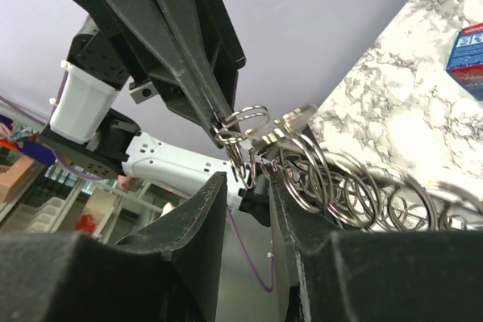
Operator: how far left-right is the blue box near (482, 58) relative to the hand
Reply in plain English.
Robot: 0.250 m right.
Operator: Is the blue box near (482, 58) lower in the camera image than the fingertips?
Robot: No.
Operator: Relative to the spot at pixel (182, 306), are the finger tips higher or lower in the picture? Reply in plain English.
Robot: In the picture, the finger tips appear higher than the spot at pixel (182, 306).
